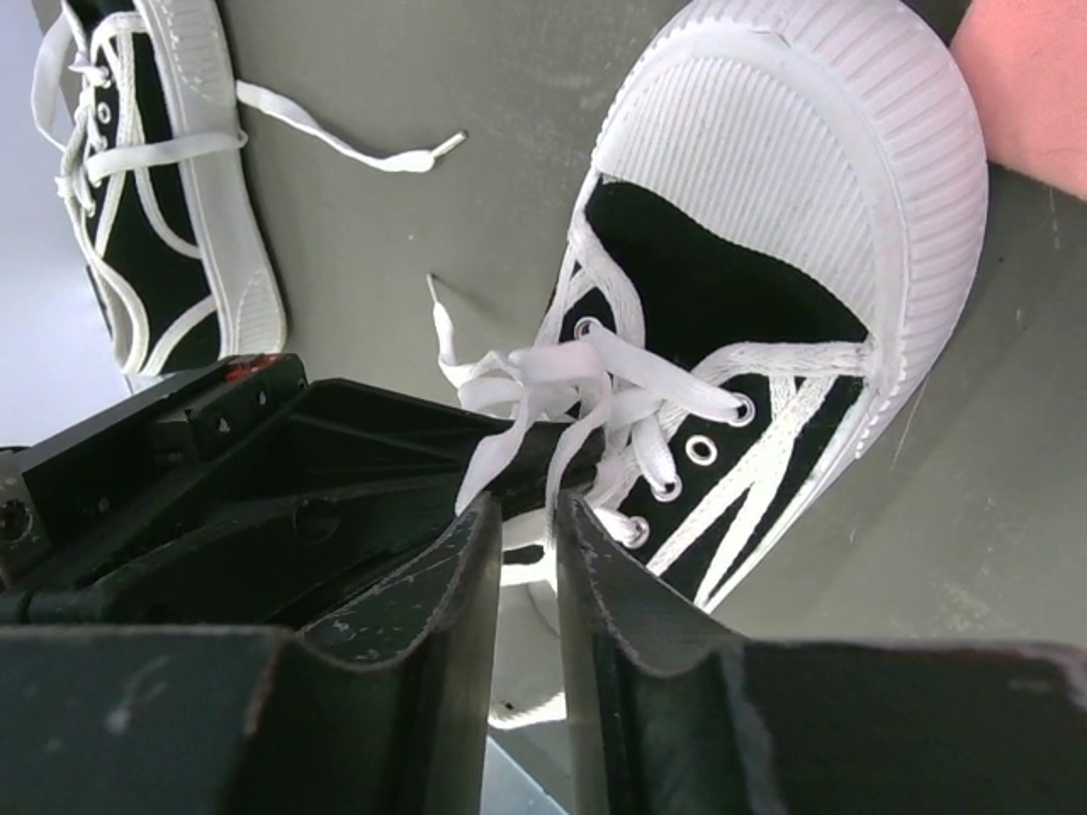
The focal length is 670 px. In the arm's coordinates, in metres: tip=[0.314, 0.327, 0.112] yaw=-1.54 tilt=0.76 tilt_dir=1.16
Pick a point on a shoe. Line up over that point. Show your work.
Shoe: at (778, 224)
Going straight down, the gripper lands at: (591, 455)
Offset right in the picture: about 0.024 m
Offset up in the picture: about 0.056 m
Picture right, in the arm's axes = (cos(yaw), sin(yaw)) = (cos(-1.54), sin(-1.54)) = (0.031, -1.000)
Picture up, in the arm's axes = (-sin(yaw), cos(yaw)) = (1.000, 0.031)
Move = offset right * picture right + offset up * picture up = 0.024 * (0.031, -1.000) + 0.056 * (1.000, 0.031) = (0.057, -0.022) m
New position = tip + move = (0.314, 0.327) + (0.057, -0.022) = (0.371, 0.305) m
Distance to move = sqrt(0.057^2 + (-0.022)^2) = 0.061 m
Lined up before the move (within 0.02 m)? 0.061 >= 0.02, so no
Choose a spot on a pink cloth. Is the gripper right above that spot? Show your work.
Pink cloth: at (1021, 50)
Going straight down, the gripper lands at: (591, 455)
Offset right in the picture: about 0.054 m
Offset up in the picture: about 0.089 m
Picture right, in the arm's axes = (cos(yaw), sin(yaw)) = (cos(-1.54), sin(-1.54)) = (0.031, -1.000)
Picture up, in the arm's axes = (-sin(yaw), cos(yaw)) = (1.000, 0.031)
Move = offset right * picture right + offset up * picture up = 0.054 * (0.031, -1.000) + 0.089 * (1.000, 0.031) = (0.091, -0.051) m
New position = tip + move = (0.314, 0.327) + (0.091, -0.051) = (0.405, 0.276) m
Distance to move = sqrt(0.091^2 + (-0.051)^2) = 0.104 m
Lined up (within 0.02 m)? 0.104 >= 0.02, so no
